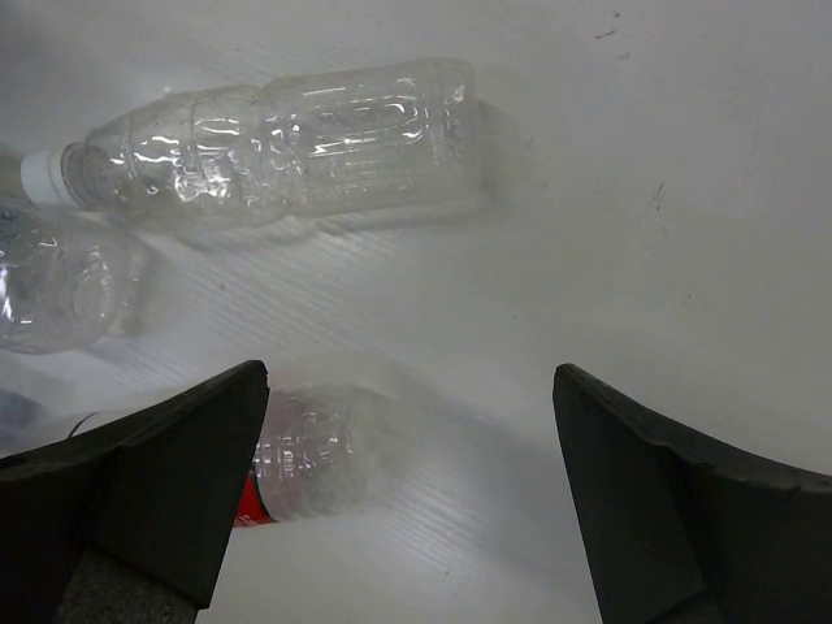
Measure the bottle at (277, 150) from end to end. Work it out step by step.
Real span ≈ 23.7 cm
Edge pixels: (23, 185), (476, 124)
Apparent span = √((476 − 23)² + (185 − 124)²) = 457 px
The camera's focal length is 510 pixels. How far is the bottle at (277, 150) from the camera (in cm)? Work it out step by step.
Depth = focal length × real span / apparent span = 510 × 23.7 / 457 = 26.4 cm
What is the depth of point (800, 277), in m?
0.256
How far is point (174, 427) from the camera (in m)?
0.096
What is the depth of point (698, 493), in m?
0.068
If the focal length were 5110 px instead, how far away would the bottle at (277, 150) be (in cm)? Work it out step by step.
Depth = focal length × real span / apparent span = 5110 × 23.7 / 457 = 265.0 cm
